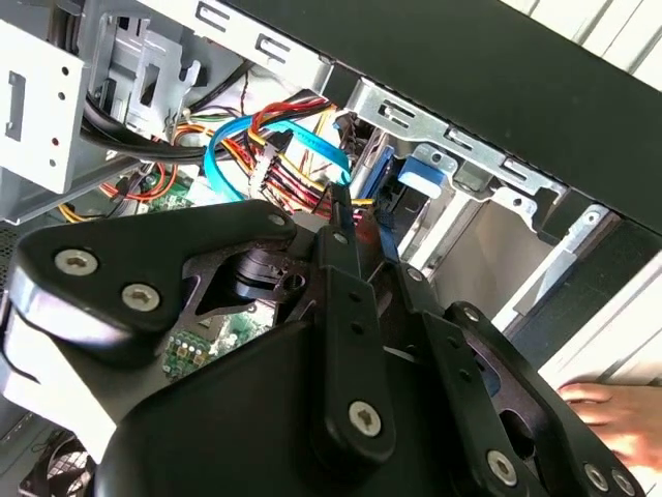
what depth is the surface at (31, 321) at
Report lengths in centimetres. ~6.6 cm
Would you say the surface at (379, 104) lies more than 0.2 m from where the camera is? no
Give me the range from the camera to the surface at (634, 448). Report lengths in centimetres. ~33.9 cm
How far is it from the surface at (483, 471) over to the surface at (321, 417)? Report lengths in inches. ~1.1 in
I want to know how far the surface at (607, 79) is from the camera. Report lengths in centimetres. ~12.4 cm
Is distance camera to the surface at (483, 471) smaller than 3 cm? no
